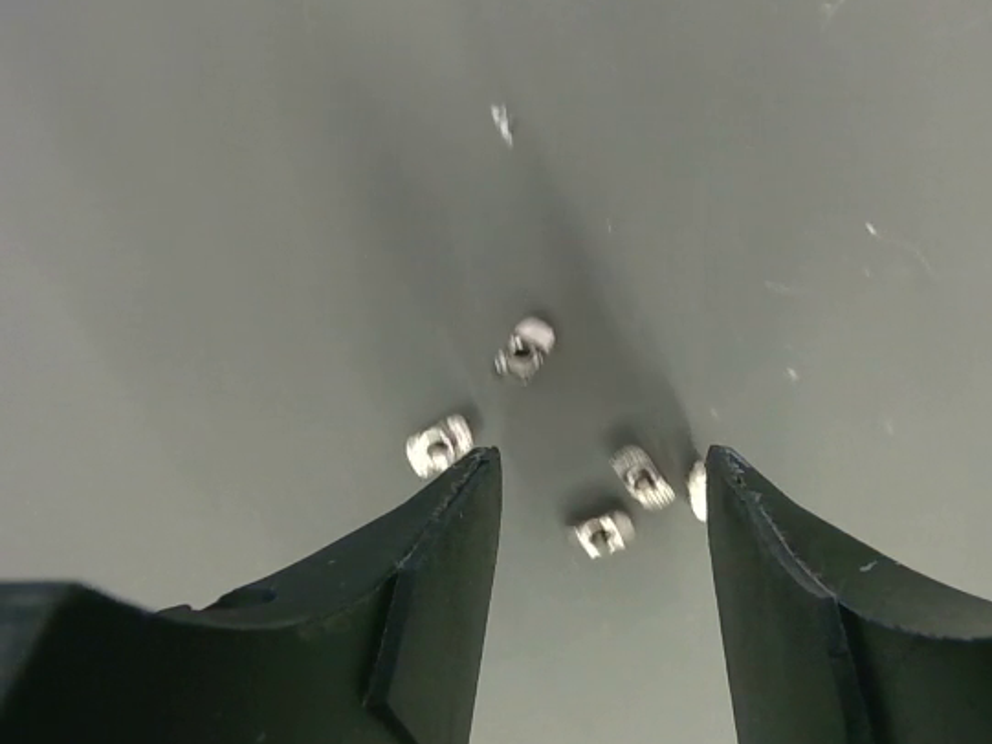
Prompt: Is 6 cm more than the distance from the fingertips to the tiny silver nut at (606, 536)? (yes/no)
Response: yes

